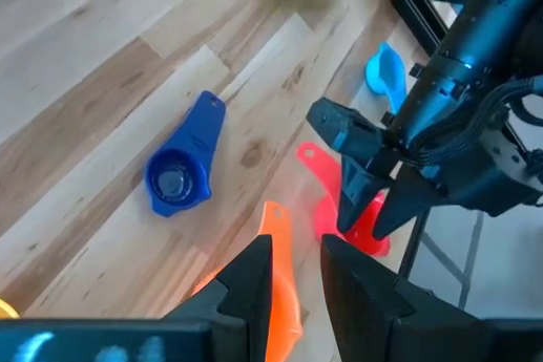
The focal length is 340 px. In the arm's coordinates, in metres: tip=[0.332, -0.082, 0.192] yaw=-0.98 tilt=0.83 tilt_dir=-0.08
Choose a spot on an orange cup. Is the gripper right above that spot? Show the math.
Orange cup: pixel (277, 225)
Spot straight below the gripper: (141, 271)
Gap right in the picture ≈ 0.099 m
Gap up in the picture ≈ 0.040 m
Picture right, in the arm's axes = (cos(yaw), sin(yaw)) = (cos(-0.98), sin(-0.98)) = (0.557, -0.830)
Picture up, in the arm's axes = (-sin(yaw), cos(yaw)) = (0.830, 0.557)
Move = gap right × picture right + gap up × picture up = 0.099 × (0.557, -0.830) + 0.040 × (0.830, 0.557) = (0.088, -0.060) m
New position = tip + move = (0.332, -0.082) + (0.088, -0.060) = (0.420, -0.142) m
Distance to move = √(0.088² + (-0.060)²) = 0.107 m
Lined up (within 0.02 m)? 0.107 ≥ 0.02, so no
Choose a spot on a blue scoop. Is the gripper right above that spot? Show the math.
Blue scoop: pixel (179, 164)
Spot straight below the gripper: (141, 271)
Gap right in the picture ≈ 0.020 m
Gap up in the picture ≈ 0.090 m
Picture right, in the arm's axes = (cos(yaw), sin(yaw)) = (cos(-0.98), sin(-0.98)) = (0.557, -0.830)
Picture up, in the arm's axes = (-sin(yaw), cos(yaw)) = (0.830, 0.557)
Move = gap right × picture right + gap up × picture up = 0.020 × (0.557, -0.830) + 0.090 × (0.830, 0.557) = (0.086, 0.034) m
New position = tip + move = (0.332, -0.082) + (0.086, 0.034) = (0.418, -0.048) m
Distance to move = √(0.086² + 0.034²) = 0.092 m
Lined up (within 0.02 m)? 0.092 ≥ 0.02, so no
